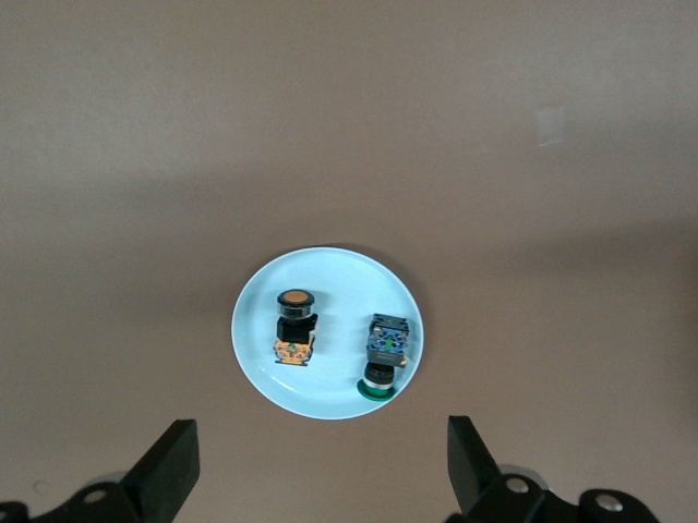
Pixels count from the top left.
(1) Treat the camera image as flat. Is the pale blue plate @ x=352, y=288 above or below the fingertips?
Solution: Above.
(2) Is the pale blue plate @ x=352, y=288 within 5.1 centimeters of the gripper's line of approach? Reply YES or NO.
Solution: YES.
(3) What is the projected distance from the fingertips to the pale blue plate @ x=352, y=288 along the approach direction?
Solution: About 9.7 inches.
